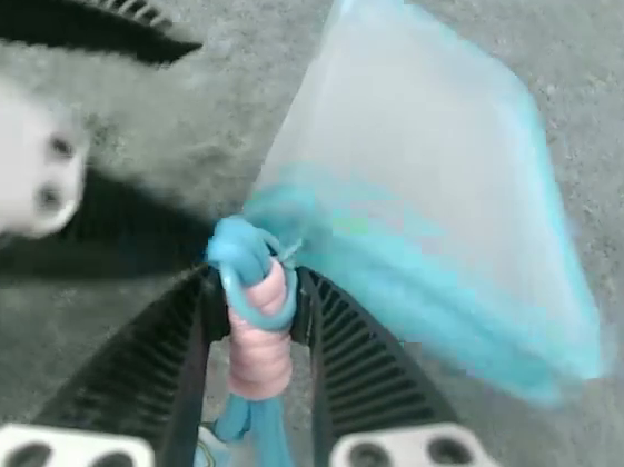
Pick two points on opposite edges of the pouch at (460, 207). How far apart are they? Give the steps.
Actual size: about 20.0 cm
Edge pixels: (296, 95), (594, 299)
Size in the image = sqrt((594 - 296)^2 + (299 - 95)^2) = 361 px
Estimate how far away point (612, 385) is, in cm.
25.3
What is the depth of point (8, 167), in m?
0.090
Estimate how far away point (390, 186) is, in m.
0.246
